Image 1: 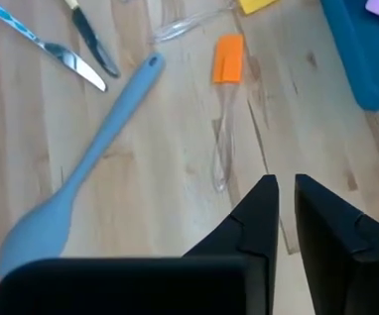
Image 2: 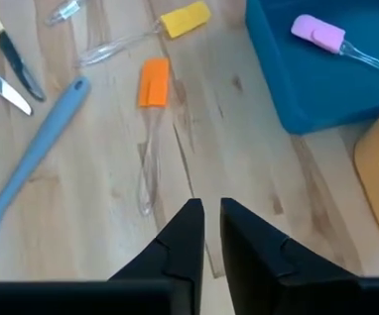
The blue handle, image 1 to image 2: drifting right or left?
left
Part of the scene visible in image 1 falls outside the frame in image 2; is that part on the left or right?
left
